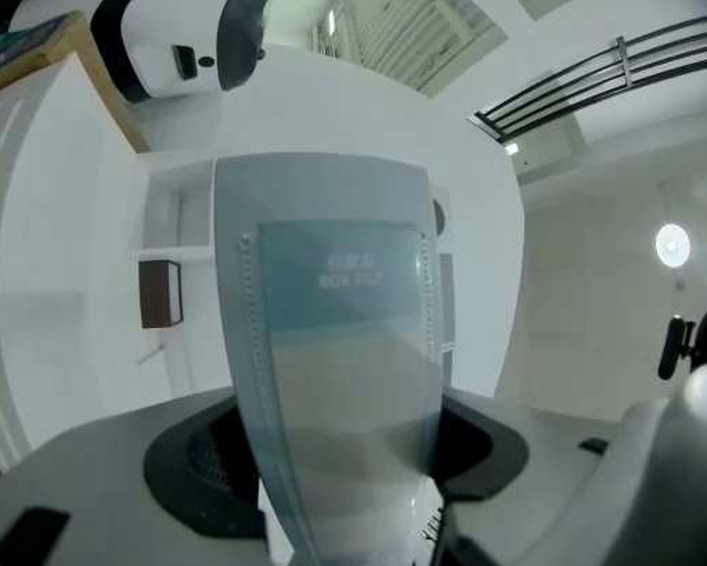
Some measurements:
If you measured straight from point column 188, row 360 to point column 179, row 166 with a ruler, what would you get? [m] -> 0.633 m or so.
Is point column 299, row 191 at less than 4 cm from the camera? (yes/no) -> No
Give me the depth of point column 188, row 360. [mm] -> It's 580 mm away.
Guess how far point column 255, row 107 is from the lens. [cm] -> 69.1 cm, roughly.
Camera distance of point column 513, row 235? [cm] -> Around 166.9 cm.
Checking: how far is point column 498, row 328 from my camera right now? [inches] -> Roughly 59.9 in.
